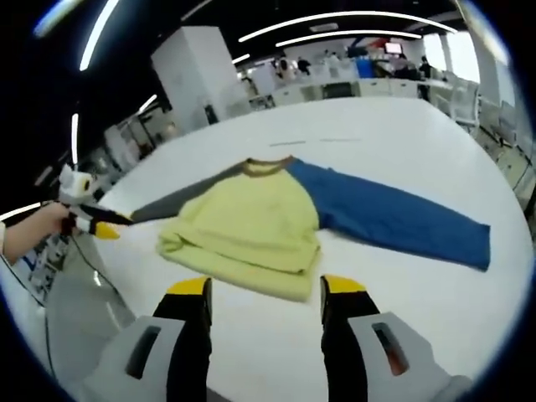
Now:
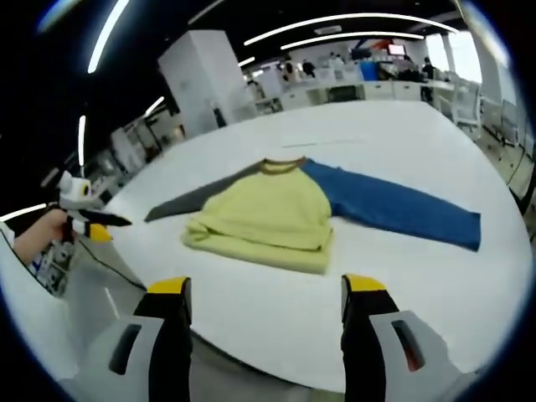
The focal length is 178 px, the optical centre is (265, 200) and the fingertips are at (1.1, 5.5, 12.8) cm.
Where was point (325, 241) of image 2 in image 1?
[310, 262]
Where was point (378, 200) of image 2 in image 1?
[375, 209]
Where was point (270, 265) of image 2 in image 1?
[245, 287]
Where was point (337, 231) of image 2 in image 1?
[326, 248]
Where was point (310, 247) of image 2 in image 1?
[291, 269]
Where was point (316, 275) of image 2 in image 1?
[297, 302]
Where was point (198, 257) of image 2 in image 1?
[170, 270]
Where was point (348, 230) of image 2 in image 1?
[339, 247]
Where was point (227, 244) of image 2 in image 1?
[200, 257]
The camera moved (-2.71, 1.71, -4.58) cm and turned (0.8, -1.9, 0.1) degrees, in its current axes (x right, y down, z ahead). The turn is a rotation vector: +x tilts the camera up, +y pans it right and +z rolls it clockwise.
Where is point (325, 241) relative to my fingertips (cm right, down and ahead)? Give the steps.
In image 1: (310, 262)
Lens distortion: small
Without the rotation = (310, 262) rotated by (-0.8, 1.9, -0.1) degrees = (317, 265)
Parallax in y = 265 − 241 = 24 px
Pixels from centre = 265 − 200 = 65 px
Depth = (focal length × move down − pixels from centre × move ahead) ÷ parallax = (178 × 1.71 − 65 × (-4.58)) ÷ 24 = (304.38 − (-297.7)) ÷ 24 = 602.08 ÷ 24 = 25.1 cm
Right of the camera ≈ 9.0 cm
Down from the camera ≈ 6.1 cm
From the fingertips = (right, down, depth) − fingertips = (9.0, 6.1, 25.1) − (1.1, 5.5, 12.8) = (7.9, 0.6, 12.3) cm
Is that point where the fingertips would close? no
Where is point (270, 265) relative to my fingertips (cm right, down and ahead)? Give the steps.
In image 1: (245, 287)
Lens distortion: too large to triangulate
Depth ≈ 25.8 cm
Right of the camera ≈ 0.7 cm
Down from the camera ≈ 9.9 cm
From the fingertips = (right, down, depth) − fingertips = (0.7, 9.9, 25.8) − (1.1, 5.5, 12.8) = (-0.4, 4.4, 13.0) cm
Is that point where the fingertips would close? no
